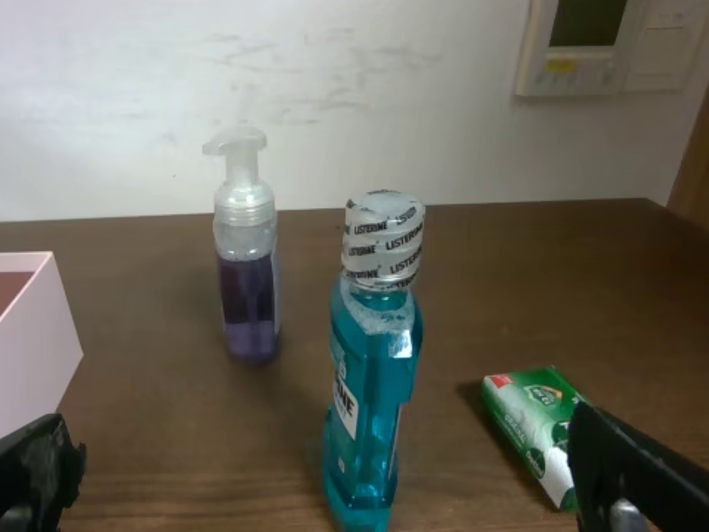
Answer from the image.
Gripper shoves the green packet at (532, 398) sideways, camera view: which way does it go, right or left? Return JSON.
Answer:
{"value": "right"}
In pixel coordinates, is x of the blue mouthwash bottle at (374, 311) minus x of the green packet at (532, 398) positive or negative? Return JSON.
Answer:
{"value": "negative"}
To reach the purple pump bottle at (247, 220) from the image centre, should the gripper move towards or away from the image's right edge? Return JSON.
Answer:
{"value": "away from"}
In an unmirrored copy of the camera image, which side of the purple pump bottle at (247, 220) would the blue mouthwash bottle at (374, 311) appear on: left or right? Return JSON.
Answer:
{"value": "right"}
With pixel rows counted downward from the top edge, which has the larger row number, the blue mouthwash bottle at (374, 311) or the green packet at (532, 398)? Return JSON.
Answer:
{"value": "the green packet"}
